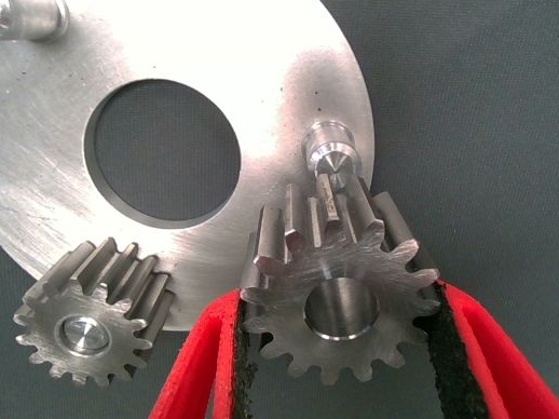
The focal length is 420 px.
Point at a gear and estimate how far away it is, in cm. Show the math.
Pixel: (94, 315)
Opposite edges: (65, 373), (118, 252)
Apparent size = √((118 - 65)² + (373 - 252)²) = 132 px
Actual size ≈ 4.1 cm
Depth = focal length · actual size / apparent size = 420 · 4.1 / 132 = 13.0 cm
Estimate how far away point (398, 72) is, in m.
0.133
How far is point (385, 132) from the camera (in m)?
0.140
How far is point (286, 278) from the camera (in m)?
0.081
